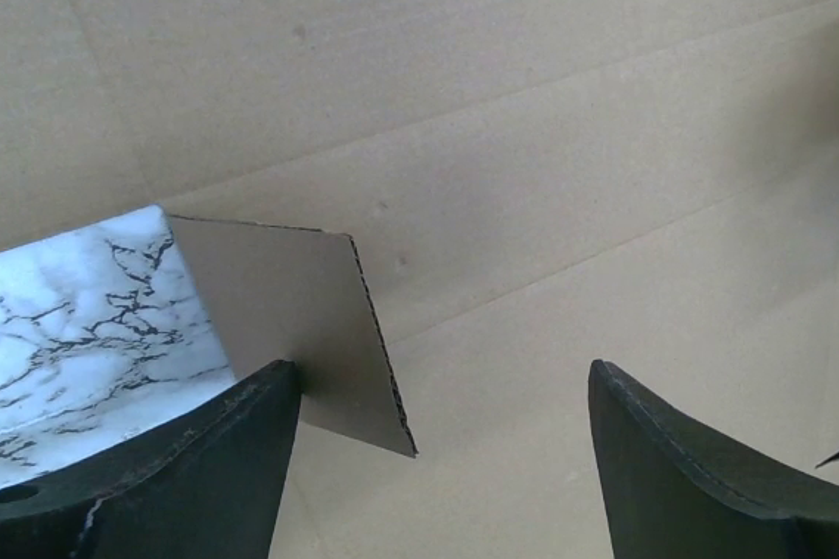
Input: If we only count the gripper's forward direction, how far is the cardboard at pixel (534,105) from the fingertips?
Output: 3.0 in
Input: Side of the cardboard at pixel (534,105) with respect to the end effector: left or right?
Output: right
